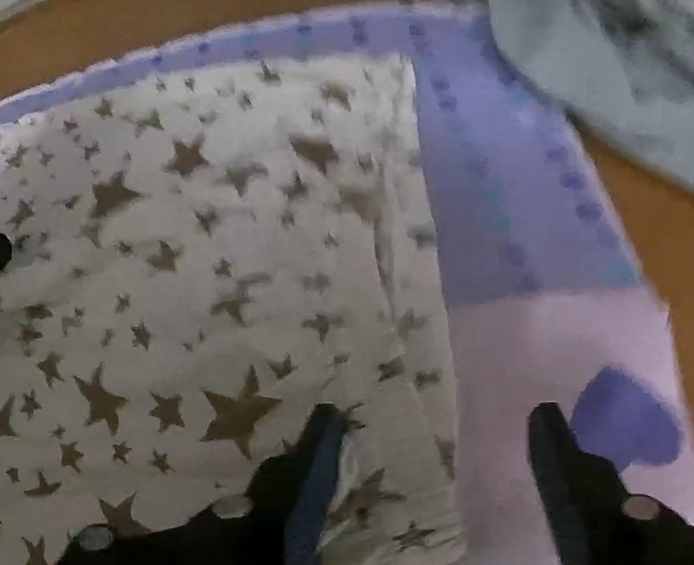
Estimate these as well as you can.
Q1. Checking: how far is the spot at (476, 532) from my camera right now?
A1. The camera is 13.2 cm from the spot at (476, 532).

Q2. Checking: how far is the spot at (185, 274) from my camera right now?
A2. The camera is 19.2 cm from the spot at (185, 274).

Q3. Checking: how far is the spot at (314, 386) from my camera right now?
A3. The camera is 15.3 cm from the spot at (314, 386).

Q4. Checking: how far is the spot at (553, 261) from my camera right now?
A4. The camera is 18.8 cm from the spot at (553, 261).

Q5. Checking: how far is the spot at (432, 207) from my camera right now?
A5. The camera is 21.6 cm from the spot at (432, 207).

